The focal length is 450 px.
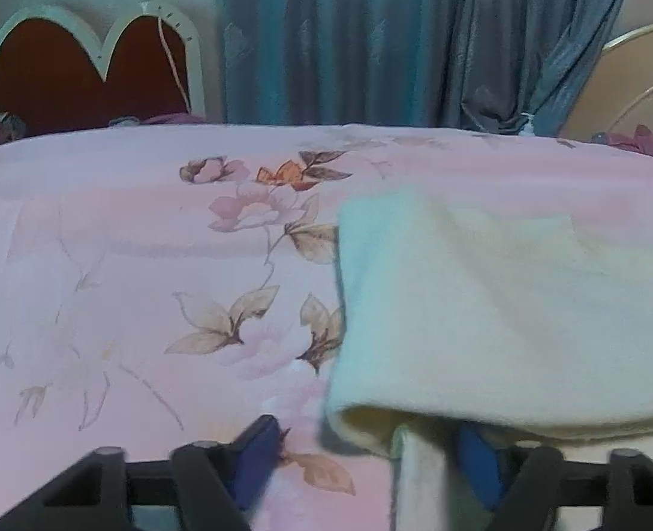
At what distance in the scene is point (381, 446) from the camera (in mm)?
137

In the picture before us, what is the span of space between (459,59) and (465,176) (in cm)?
115.7

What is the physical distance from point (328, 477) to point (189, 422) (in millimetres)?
57

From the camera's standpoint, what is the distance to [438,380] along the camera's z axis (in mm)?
138

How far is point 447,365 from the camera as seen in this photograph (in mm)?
145

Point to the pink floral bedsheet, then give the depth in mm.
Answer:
(111, 273), 235 mm

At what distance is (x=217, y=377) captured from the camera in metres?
0.17

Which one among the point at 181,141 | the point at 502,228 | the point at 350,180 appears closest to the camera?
the point at 502,228

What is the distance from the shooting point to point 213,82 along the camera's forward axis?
1430 millimetres

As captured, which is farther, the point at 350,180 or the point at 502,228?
the point at 350,180

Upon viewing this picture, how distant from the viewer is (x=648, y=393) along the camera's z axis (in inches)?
5.40

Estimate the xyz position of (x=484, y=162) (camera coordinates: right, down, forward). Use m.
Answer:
(0.128, -0.088, 0.348)

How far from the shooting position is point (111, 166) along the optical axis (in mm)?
350

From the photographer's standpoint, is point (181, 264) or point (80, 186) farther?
point (80, 186)

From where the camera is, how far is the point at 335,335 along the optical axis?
194 mm

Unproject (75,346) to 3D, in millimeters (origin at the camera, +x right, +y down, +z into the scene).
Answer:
(-121, 35, 187)

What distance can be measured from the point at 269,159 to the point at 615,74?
1.50 meters

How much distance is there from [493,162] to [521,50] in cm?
121.7
